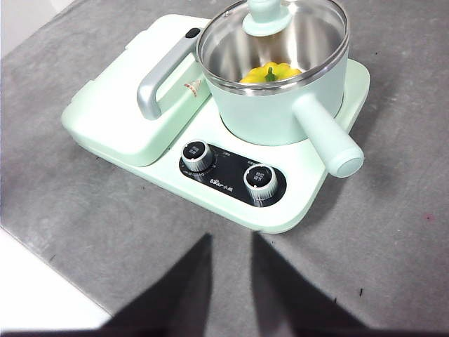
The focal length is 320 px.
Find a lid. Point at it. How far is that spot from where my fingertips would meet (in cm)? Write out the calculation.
Where the fingertips would meet: at (232, 243), depth ~ 12.3 cm
Lid: at (313, 41), depth ~ 33.9 cm
Forward = object depth - fingertip depth = 33.9 - 12.3 = 21.6 cm
Right of the fingertips ~ 8.8 cm
Down from the fingertips ~ -16.4 cm
Straight-line distance = sqrt(forward**2 + right**2 + down**2) = sqrt(21.6**2 + 8.8**2 + (-16.4)**2) = 28.5 cm
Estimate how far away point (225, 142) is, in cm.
38.0
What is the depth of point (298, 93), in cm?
29.5
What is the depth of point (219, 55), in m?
0.348
